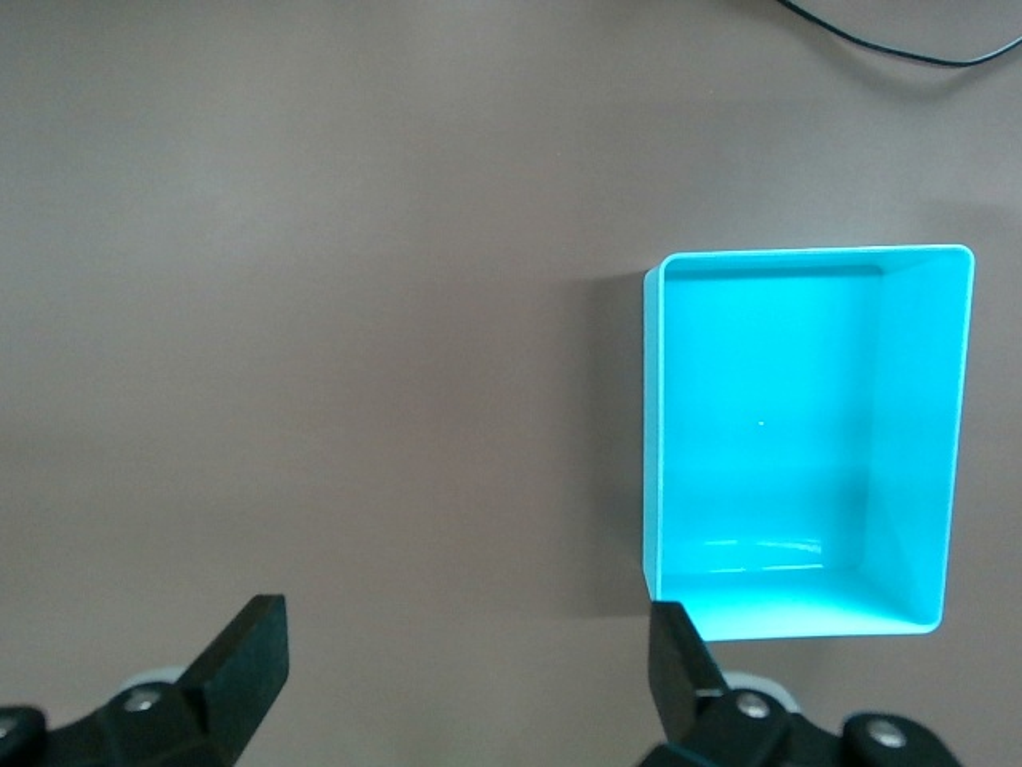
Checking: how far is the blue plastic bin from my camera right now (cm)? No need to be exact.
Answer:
58
